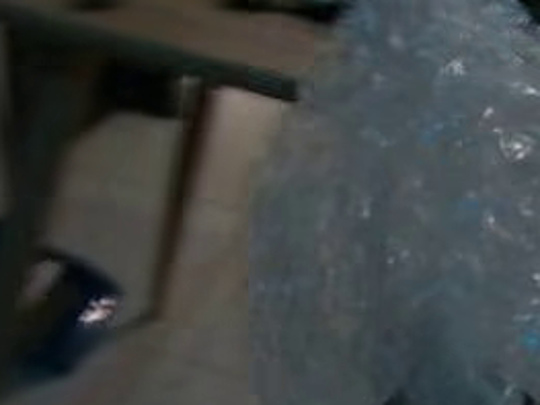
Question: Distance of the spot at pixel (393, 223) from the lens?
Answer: 110 millimeters

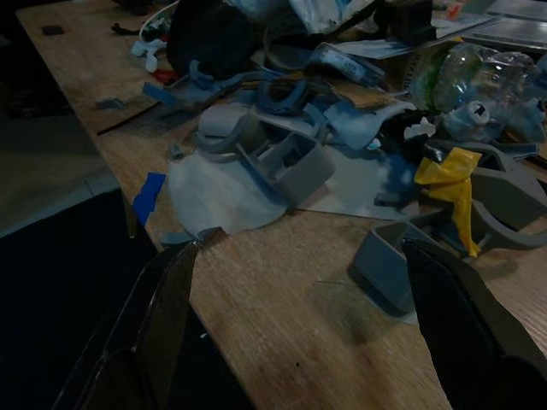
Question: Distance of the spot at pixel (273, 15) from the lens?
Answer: 402 millimeters

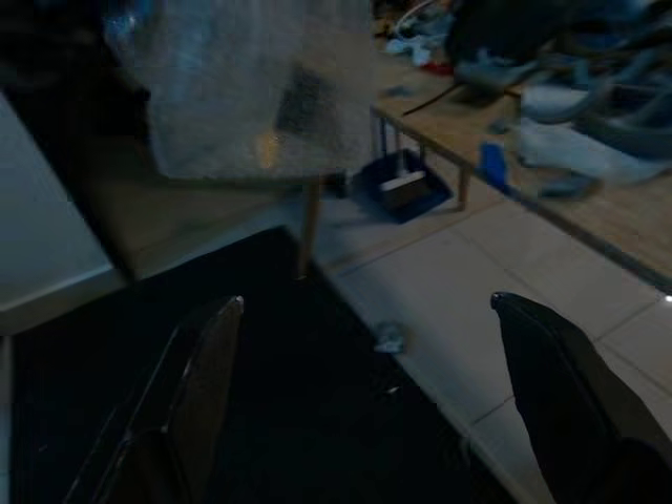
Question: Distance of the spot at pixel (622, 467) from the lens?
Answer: 63 millimeters

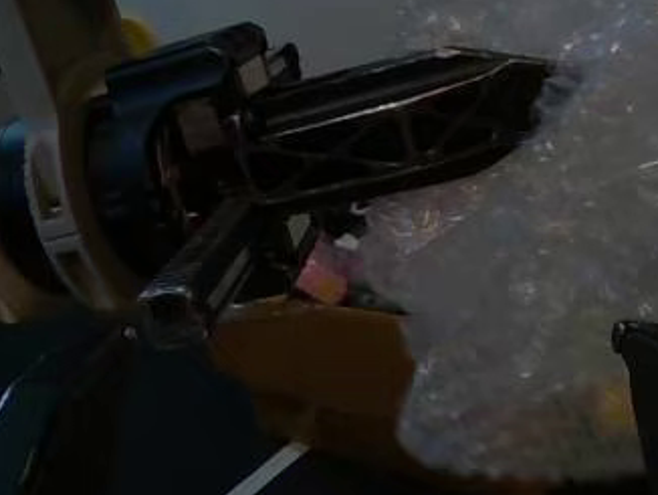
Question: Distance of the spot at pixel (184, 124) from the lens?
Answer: 155 millimeters

